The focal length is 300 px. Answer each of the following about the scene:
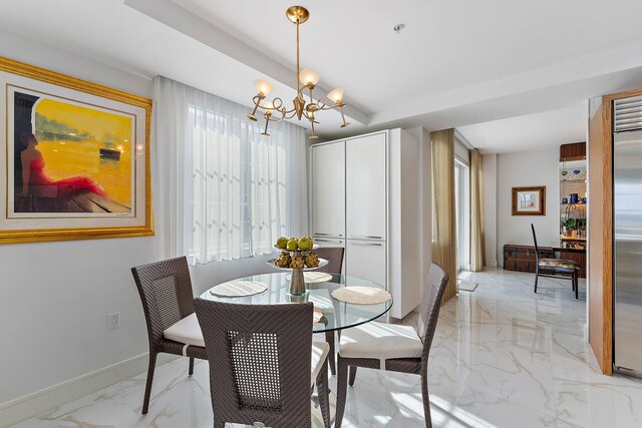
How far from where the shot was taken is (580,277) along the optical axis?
5.47 metres

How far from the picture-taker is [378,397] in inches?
80.7

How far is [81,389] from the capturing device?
6.64 ft

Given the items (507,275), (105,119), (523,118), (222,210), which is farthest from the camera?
(507,275)

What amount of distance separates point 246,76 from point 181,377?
2.39 meters

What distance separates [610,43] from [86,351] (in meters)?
4.35

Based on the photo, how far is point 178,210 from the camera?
8.16ft

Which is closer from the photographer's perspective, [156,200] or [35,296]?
[35,296]

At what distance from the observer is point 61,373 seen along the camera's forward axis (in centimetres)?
196

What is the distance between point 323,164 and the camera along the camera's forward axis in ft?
12.5

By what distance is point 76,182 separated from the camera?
2020 millimetres

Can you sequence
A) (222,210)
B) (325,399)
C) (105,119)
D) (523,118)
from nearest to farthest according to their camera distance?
(325,399)
(105,119)
(222,210)
(523,118)

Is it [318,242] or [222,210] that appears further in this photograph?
[318,242]

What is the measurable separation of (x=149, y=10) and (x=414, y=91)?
2341 mm

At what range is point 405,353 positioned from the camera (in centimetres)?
166

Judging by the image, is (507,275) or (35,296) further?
(507,275)

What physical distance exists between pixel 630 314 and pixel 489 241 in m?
4.82

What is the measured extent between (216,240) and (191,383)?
1167 millimetres

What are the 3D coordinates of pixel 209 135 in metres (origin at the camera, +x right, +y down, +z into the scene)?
(-1.03, -0.72, 2.72)

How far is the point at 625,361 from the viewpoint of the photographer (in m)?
2.27

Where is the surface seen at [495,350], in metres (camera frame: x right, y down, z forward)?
(1.61, 1.26, 2.74)

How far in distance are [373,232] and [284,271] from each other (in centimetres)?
111

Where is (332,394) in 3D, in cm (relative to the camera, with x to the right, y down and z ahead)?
(8, 126, 206)
